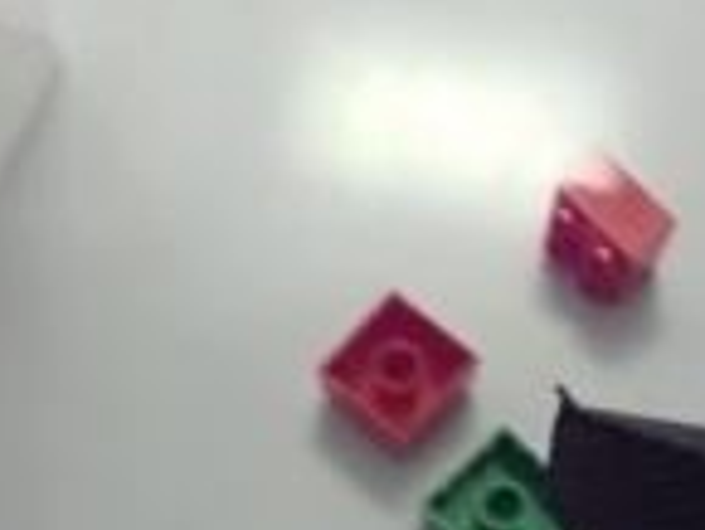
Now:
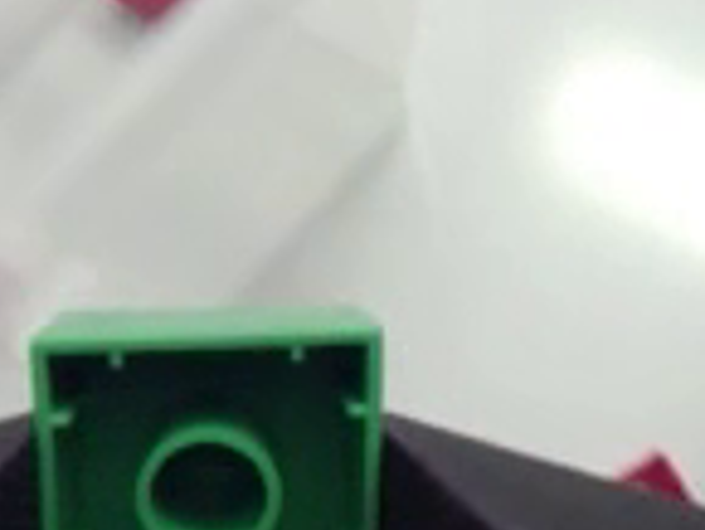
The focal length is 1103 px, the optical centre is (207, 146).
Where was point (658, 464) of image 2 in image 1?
[394, 303]
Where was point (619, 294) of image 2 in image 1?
[320, 169]
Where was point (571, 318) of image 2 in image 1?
[277, 205]
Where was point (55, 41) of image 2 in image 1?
out of view
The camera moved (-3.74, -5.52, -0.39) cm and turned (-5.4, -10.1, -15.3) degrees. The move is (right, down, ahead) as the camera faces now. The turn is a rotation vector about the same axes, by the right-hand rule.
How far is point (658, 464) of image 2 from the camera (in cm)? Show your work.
Same point in image 1: (394, 303)
Lens distortion: too large to triangulate
Depth ~ 28.8 cm
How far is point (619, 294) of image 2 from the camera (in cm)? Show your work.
Same point in image 1: (320, 169)
Lens distortion: too large to triangulate
Depth ~ 33.8 cm
